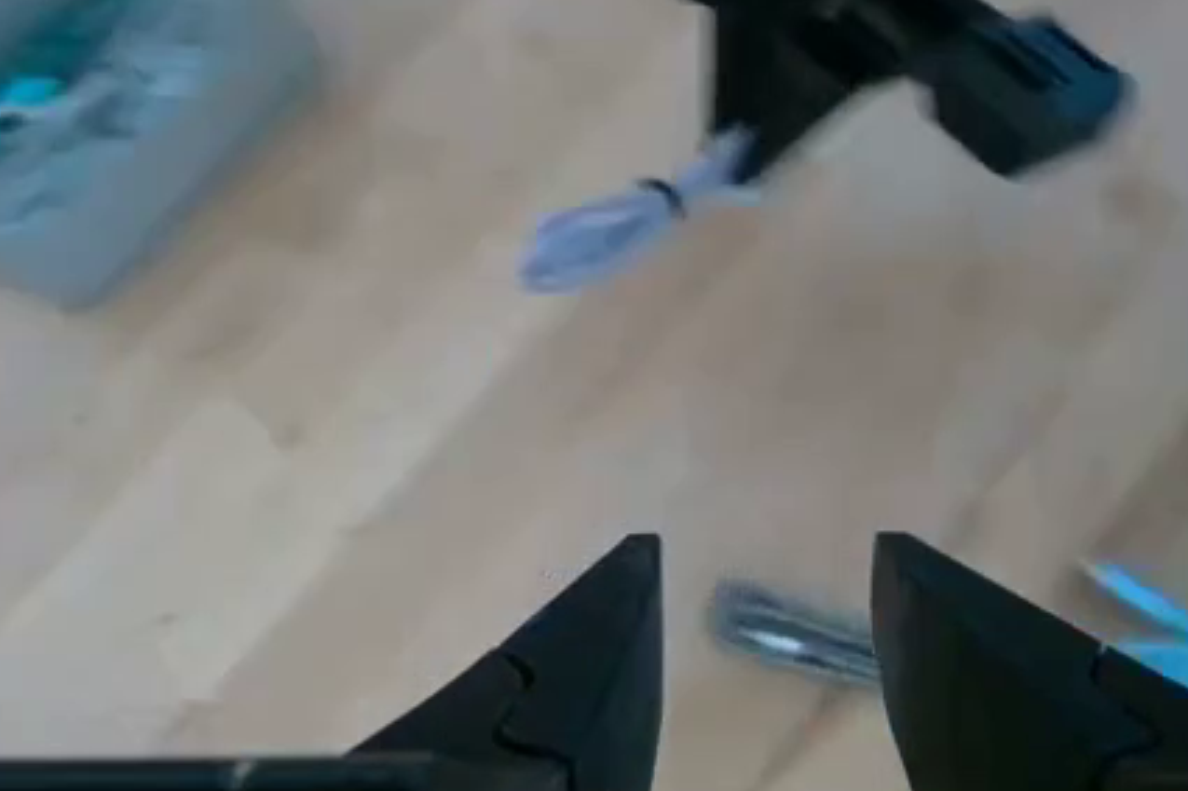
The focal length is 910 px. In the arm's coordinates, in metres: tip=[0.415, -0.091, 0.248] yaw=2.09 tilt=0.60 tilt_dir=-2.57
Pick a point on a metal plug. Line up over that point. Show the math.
Metal plug: pixel (789, 627)
Spot straight below the gripper: (728, 616)
Error right in the picture ≈ 0.023 m
Error up in the picture ≈ -0.004 m
Picture right, in the arm's axes = (cos(yaw), sin(yaw)) = (cos(2.09), sin(2.09)) = (-0.496, 0.868)
Picture up, in the arm's axes = (-sin(yaw), cos(yaw)) = (-0.868, -0.496)
Move = error right * picture right + error up * picture up = 0.023 * (-0.496, 0.868) + (-0.004) * (-0.868, -0.496) = (-0.008, 0.022) m
Goal = tip + move = (0.415, -0.091) + (-0.008, 0.022) = (0.407, -0.069) m
Distance to move = sqrt((-0.008)^2 + 0.022^2) = 0.023 m
Lined up before moving (within 0.02 m)? 0.023 >= 0.02, so no
